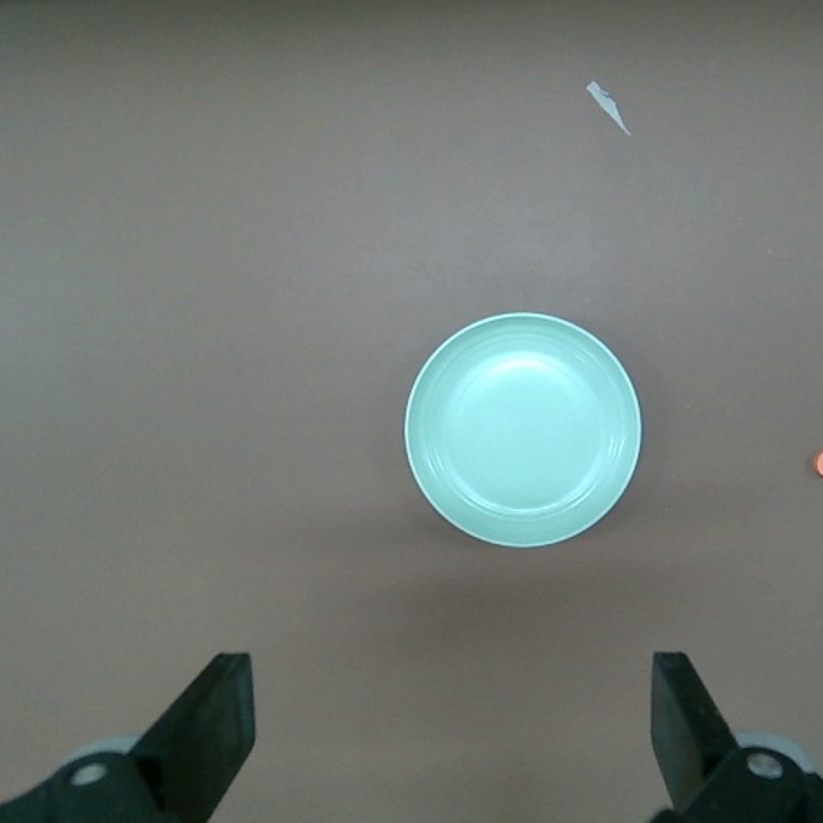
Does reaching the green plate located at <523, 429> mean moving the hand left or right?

Right

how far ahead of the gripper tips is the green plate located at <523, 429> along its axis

16.5 in

